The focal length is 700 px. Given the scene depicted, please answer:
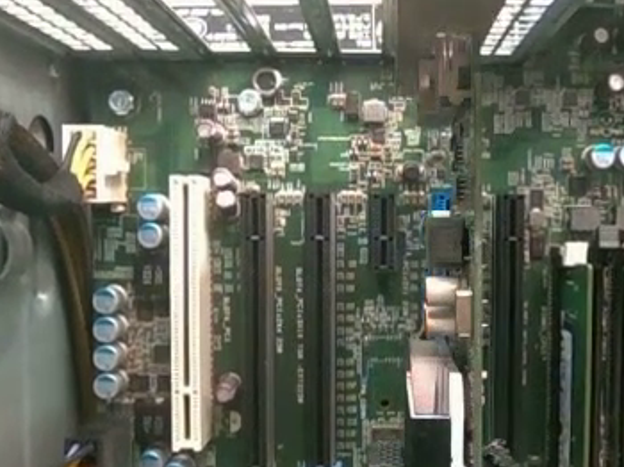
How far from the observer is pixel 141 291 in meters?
0.237

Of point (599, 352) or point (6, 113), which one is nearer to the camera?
point (6, 113)

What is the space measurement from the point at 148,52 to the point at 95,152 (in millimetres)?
37

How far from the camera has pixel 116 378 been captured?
0.232 m

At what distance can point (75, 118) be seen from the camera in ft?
0.785

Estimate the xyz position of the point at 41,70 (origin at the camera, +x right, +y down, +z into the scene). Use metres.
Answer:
(-0.080, -0.049, 0.223)

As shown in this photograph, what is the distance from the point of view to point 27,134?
0.656 feet

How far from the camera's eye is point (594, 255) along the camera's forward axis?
0.691 feet

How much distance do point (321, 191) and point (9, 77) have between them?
0.309 ft

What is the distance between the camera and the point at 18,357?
210mm

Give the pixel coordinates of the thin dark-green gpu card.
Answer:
(434, 460)

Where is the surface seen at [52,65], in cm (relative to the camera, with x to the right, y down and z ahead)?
(-7.9, -5.2, 22.8)

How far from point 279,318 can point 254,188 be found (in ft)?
0.142

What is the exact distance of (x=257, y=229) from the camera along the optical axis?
22.9 centimetres

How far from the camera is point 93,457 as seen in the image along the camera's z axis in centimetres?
21.9

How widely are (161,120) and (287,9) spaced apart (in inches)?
2.86

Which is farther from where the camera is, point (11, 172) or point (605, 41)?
point (605, 41)

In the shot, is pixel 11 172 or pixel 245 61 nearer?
pixel 11 172
